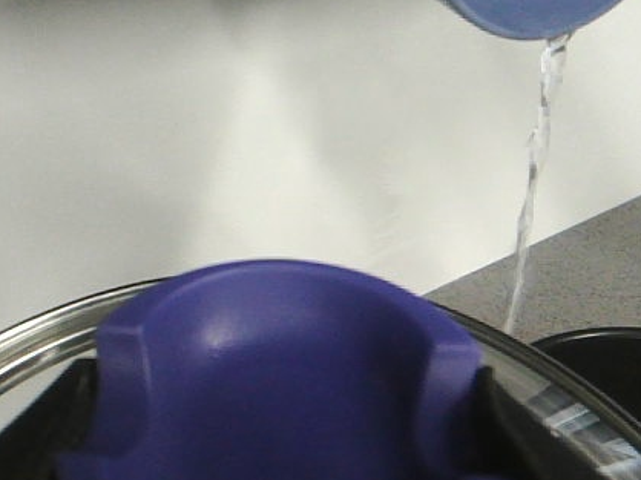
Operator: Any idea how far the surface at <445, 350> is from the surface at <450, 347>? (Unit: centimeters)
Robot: 0.1 cm or so.
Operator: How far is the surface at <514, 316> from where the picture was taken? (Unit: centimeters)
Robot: Its depth is about 56.5 cm.
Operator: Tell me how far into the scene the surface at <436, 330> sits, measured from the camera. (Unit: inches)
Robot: 4.5 in, roughly.
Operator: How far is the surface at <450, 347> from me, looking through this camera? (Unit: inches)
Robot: Depth: 4.4 in.
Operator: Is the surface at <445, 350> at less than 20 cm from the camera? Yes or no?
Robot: Yes.
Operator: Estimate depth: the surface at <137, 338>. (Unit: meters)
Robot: Maybe 0.107 m.
